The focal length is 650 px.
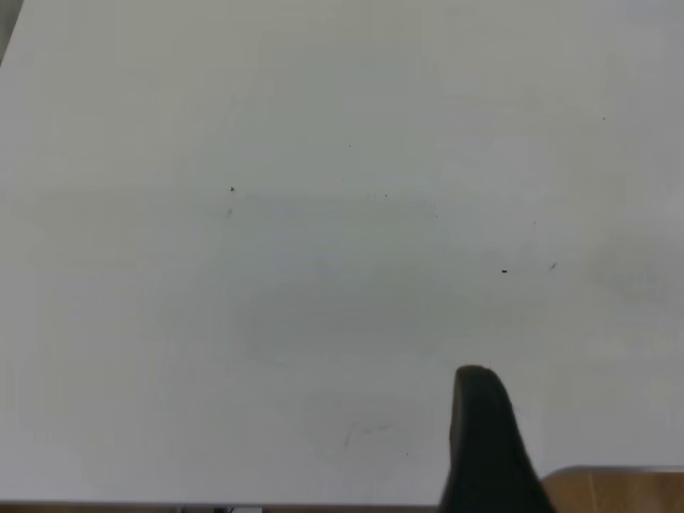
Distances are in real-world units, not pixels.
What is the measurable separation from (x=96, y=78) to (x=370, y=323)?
30.7cm

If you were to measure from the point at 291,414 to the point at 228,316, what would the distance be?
0.264 ft

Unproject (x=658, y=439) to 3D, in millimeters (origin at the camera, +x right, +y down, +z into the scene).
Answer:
(192, 109, 411)

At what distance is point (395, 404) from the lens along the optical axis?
1.375 ft

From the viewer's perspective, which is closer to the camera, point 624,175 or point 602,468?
point 602,468

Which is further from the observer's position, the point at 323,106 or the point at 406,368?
the point at 323,106

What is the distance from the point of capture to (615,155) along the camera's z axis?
19.83 inches

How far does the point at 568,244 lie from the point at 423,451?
18.3cm

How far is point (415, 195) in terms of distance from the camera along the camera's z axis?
490mm

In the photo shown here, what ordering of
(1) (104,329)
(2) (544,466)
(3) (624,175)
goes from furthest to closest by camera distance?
1. (3) (624,175)
2. (1) (104,329)
3. (2) (544,466)

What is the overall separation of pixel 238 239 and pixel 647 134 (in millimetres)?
324

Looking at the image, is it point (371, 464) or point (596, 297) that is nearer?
point (371, 464)

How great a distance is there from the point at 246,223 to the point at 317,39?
186 millimetres

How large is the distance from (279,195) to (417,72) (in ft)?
0.525

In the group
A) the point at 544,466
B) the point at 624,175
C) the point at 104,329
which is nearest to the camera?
the point at 544,466

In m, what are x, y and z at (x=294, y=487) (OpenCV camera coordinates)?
(-0.033, 0.135, 0.396)

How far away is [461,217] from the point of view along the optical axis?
48.1 cm

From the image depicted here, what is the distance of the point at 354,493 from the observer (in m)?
0.395

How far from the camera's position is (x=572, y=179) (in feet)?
1.623

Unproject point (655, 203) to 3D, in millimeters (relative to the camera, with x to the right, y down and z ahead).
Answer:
(224, -44, 484)

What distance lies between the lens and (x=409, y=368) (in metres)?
0.430

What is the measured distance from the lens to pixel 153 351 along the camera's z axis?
0.435 m

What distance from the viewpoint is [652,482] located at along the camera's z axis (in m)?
0.403
